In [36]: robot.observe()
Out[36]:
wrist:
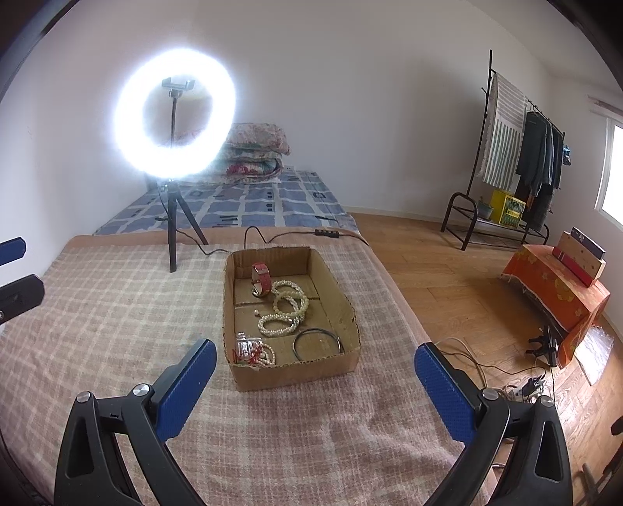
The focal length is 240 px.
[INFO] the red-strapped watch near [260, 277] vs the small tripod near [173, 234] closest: The red-strapped watch.
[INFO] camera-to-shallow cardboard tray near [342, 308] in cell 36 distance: 36.3 centimetres.
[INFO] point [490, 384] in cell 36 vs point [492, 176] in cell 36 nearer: Point [490, 384] in cell 36.
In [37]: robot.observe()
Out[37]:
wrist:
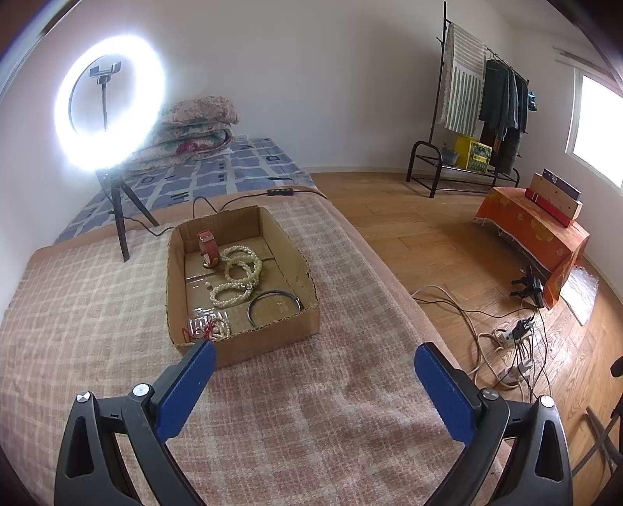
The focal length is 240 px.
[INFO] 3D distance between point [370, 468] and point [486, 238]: 149.0 centimetres.
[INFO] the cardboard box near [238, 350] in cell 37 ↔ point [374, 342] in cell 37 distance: 16.5 centimetres.
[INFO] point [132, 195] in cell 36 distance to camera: 90.5 centimetres.
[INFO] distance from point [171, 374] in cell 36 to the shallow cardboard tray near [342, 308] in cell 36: 30.5 centimetres.
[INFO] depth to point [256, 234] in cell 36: 64.6 centimetres.
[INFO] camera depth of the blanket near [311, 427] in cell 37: 20.2 centimetres.
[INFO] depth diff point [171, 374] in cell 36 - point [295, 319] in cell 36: -30.7 centimetres.
